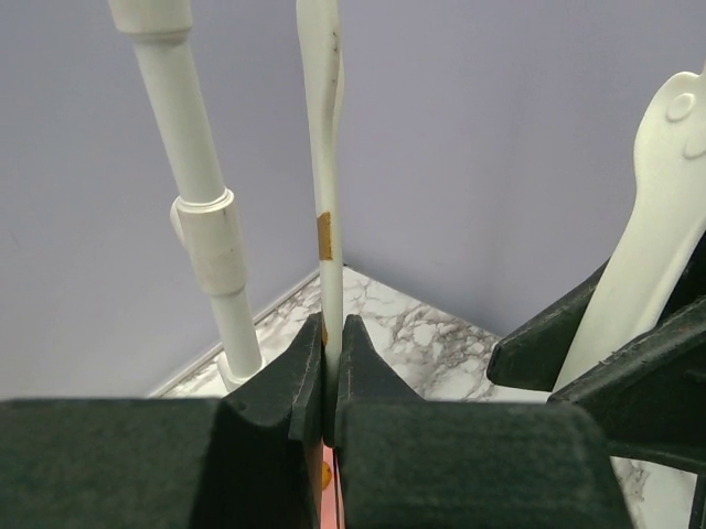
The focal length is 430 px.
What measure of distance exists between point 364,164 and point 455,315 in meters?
0.351

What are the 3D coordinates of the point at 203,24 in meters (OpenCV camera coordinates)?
(-0.209, -0.334, 0.582)

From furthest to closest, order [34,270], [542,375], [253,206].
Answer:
[253,206]
[34,270]
[542,375]

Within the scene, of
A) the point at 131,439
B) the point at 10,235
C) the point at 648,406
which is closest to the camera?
the point at 131,439

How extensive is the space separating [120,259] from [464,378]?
0.561 meters

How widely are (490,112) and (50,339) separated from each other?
2.237 ft

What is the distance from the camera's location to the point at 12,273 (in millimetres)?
505

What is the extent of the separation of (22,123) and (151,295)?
11.38 inches

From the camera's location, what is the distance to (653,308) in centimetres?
11.7

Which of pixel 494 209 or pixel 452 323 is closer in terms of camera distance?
pixel 494 209

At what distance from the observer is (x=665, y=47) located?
1.517 ft

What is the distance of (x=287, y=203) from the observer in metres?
0.840

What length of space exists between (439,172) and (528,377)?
0.635 metres

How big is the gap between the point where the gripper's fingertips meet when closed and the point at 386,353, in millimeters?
636

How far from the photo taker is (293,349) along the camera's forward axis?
10.9 cm

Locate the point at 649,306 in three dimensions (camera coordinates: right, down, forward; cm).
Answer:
(8.0, 1.0, 11.7)

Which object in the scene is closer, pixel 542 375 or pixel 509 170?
pixel 542 375

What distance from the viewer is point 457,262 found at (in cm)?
81.5

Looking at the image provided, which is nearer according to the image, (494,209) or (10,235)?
(10,235)

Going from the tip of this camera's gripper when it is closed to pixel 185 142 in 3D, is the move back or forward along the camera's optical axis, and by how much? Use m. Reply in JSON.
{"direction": "forward", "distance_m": 0.073}

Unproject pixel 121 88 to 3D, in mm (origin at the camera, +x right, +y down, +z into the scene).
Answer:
(-293, -226, 533)

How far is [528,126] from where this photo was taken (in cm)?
59.7

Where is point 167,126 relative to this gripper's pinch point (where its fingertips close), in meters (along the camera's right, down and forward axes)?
(-0.089, -0.091, 0.067)

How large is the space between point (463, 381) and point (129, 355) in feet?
1.762

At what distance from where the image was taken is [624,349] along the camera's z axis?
4.29 inches

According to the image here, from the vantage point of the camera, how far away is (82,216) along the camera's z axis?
54.6cm

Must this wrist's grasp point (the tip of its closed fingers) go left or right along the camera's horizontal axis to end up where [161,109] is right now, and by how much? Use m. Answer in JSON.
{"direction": "left", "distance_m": 0.089}
